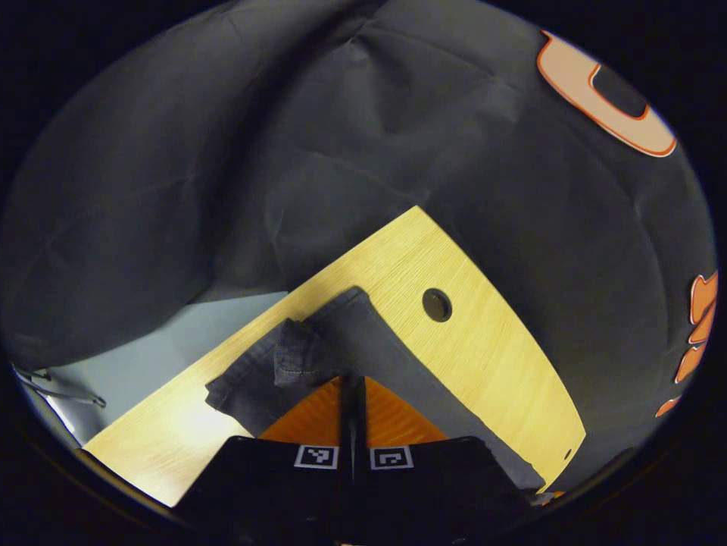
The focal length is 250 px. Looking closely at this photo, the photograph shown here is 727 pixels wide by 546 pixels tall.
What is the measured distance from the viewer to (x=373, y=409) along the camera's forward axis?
0.328 ft

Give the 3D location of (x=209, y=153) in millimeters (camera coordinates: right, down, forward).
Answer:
(-306, -277, 359)

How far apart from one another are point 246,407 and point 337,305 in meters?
0.163

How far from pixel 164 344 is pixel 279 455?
1079 millimetres

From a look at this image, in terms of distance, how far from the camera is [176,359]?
73.4 centimetres

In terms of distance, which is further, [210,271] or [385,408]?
[210,271]

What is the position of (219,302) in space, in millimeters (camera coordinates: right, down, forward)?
(-621, 144, 905)

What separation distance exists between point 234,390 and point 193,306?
0.885 m

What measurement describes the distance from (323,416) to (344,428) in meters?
0.013

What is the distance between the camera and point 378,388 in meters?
0.120

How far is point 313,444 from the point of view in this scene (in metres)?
0.070

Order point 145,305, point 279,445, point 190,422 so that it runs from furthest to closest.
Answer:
1. point 145,305
2. point 190,422
3. point 279,445

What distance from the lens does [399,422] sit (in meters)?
0.088

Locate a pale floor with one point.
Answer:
(173, 341)

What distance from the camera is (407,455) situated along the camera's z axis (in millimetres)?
59

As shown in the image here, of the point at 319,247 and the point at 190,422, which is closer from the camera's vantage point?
the point at 190,422

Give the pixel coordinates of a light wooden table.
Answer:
(475, 334)

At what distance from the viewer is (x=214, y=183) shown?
44.3cm

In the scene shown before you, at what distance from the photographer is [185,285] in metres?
0.680
